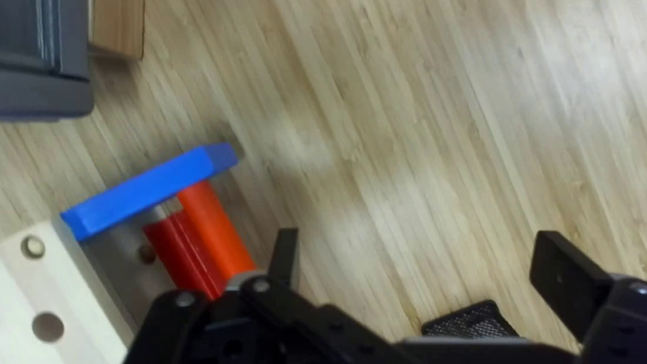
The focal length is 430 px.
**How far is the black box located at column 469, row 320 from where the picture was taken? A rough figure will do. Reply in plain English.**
Somewhere near 0.31 metres.

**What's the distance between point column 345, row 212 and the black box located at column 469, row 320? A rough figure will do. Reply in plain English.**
Looks like 0.12 metres.

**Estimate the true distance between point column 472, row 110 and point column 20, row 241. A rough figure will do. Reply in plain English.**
Somewhere around 0.27 metres.

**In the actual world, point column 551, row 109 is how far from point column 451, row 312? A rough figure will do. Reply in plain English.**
About 0.16 metres, straight-line.

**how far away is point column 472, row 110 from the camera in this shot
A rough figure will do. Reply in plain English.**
It's 0.30 metres away.

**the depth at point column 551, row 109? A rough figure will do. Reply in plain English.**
Close to 0.30 metres.

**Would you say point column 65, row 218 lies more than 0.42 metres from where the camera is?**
No.

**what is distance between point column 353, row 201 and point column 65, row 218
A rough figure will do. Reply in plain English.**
My estimate is 0.18 metres.

